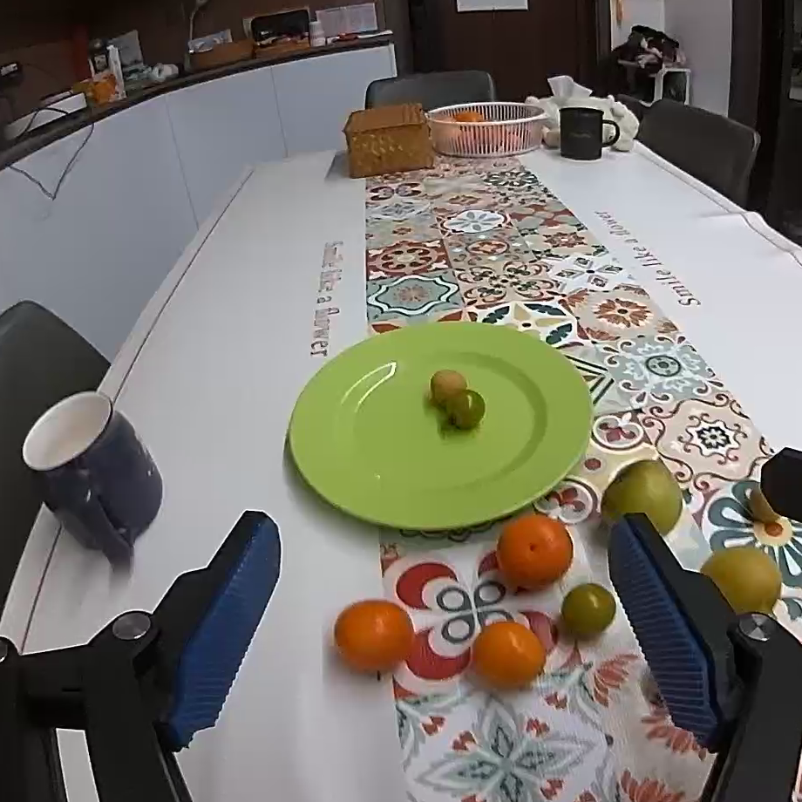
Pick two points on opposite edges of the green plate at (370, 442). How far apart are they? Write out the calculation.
Physical size ≈ 21.6 cm
Edges: (289, 426), (589, 426)
Size in the image = 589 - 289 = 300 px
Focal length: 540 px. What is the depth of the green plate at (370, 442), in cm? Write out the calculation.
Distance from the camera = focal length · physical size / size in the image = 540 · 21.6 / 300 = 38.9 cm
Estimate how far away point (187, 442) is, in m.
0.41
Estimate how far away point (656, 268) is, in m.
0.58
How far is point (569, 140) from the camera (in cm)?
94.5
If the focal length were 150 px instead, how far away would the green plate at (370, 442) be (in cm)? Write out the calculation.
Distance from the camera = focal length · physical size / size in the image = 150 · 21.6 / 300 = 10.8 cm
